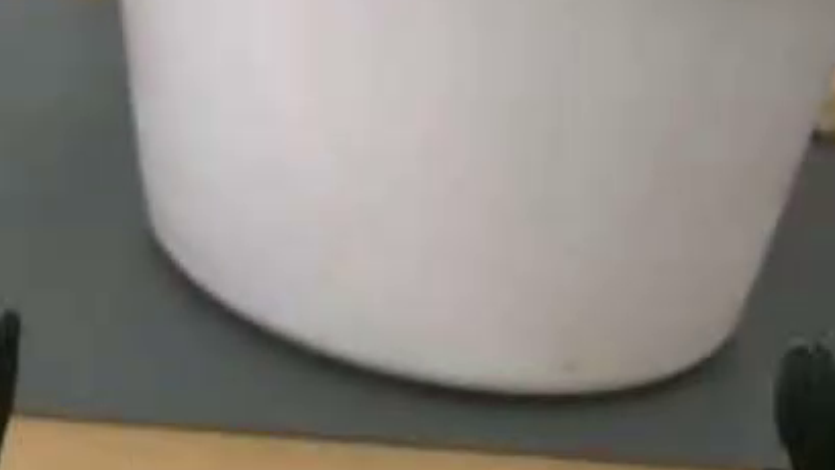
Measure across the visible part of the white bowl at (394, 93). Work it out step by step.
Physical span ≈ 17.2 cm
Edge pixels: (130, 59), (804, 147)
Apparent span = √((804 - 130)² + (147 - 59)²) = 680 px
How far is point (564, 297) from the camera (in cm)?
24.1
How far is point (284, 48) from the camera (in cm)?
22.0
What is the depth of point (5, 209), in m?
0.322
